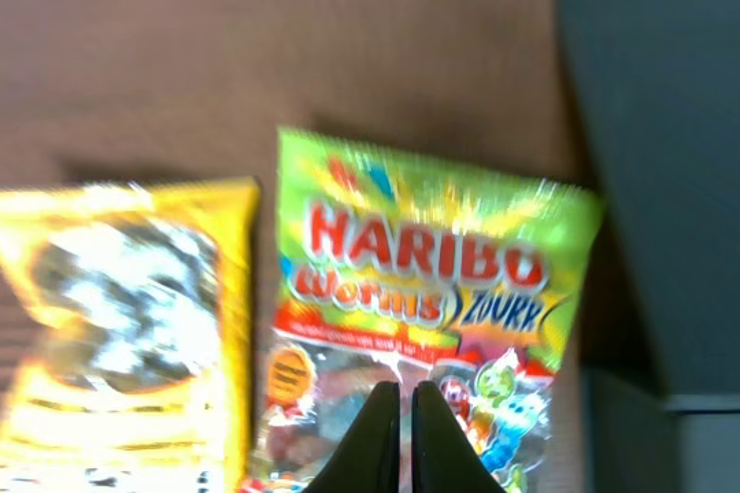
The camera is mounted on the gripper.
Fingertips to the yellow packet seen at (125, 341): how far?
0.142 m
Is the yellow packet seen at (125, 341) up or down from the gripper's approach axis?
down
